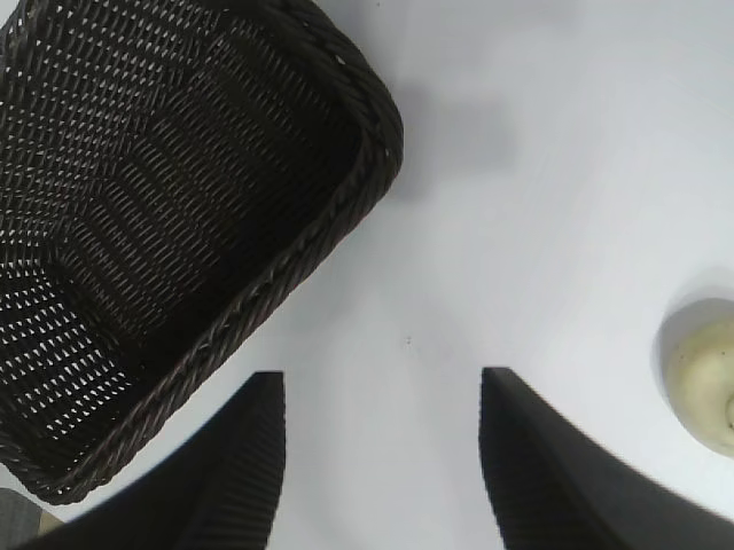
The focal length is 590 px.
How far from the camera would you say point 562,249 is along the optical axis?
0.293 meters

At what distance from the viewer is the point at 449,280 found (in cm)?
31.1

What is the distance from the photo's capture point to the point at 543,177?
0.295 meters

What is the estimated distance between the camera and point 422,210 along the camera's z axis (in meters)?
0.314

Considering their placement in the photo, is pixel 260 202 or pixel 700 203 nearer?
pixel 700 203

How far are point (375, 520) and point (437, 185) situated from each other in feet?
0.618

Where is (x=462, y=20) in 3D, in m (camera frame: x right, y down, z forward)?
(0.047, -0.125, 0.305)

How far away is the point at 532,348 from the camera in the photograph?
29.9 cm

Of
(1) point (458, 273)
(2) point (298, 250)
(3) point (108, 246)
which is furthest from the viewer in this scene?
(3) point (108, 246)

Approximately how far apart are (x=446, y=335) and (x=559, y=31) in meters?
0.162

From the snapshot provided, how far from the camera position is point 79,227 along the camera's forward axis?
0.368m

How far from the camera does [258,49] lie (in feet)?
1.099

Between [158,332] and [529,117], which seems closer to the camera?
[529,117]

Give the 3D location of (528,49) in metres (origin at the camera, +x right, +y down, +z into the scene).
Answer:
(0.078, -0.106, 0.295)

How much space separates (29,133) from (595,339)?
315 millimetres

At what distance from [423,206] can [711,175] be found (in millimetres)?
135

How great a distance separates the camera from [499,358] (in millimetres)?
305

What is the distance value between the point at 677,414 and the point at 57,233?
353mm

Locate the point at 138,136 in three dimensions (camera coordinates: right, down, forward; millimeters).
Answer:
(-141, -76, 360)

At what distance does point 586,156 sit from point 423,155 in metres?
0.081

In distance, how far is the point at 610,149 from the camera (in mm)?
285

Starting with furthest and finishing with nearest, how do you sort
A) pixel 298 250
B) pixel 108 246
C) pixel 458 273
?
1. pixel 108 246
2. pixel 458 273
3. pixel 298 250
